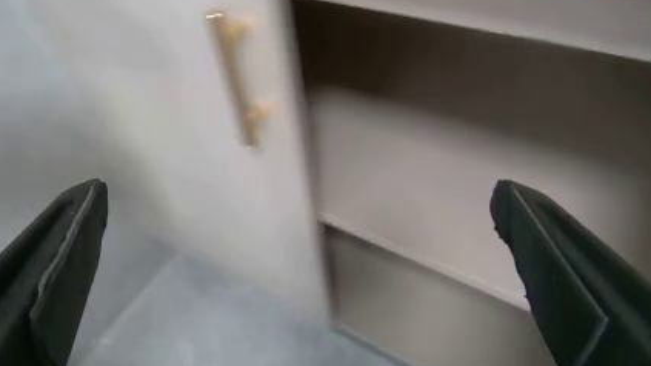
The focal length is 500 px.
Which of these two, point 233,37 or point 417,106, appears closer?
point 233,37

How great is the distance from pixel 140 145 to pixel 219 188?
0.151m

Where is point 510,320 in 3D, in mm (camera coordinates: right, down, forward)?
(279, 211, 799)

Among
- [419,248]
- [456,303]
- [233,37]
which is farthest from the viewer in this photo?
[456,303]

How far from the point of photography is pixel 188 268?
3.542 feet

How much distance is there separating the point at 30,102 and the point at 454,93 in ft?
2.024

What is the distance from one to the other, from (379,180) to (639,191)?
11.51 inches

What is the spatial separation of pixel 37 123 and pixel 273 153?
0.407 metres

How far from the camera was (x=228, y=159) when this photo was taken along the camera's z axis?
620mm

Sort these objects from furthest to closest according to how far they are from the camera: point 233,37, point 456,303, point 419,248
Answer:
1. point 456,303
2. point 419,248
3. point 233,37

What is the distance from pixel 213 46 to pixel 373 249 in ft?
1.750

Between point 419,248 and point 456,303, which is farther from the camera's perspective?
point 456,303

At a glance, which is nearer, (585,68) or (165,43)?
(165,43)

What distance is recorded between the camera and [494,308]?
81.4 centimetres

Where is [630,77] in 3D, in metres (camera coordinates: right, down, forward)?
(0.420, -0.146, 0.760)

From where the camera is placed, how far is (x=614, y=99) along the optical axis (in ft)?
2.397

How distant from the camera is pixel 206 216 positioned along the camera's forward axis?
0.795 metres

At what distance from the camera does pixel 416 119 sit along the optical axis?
2.407 ft

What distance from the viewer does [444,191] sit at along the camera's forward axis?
642 millimetres

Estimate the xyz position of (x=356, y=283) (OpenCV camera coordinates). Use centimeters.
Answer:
(5.0, 17.2, 86.6)

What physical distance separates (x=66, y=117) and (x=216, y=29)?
46.0 cm

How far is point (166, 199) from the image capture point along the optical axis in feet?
2.760

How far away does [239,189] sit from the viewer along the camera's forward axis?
2.180 feet
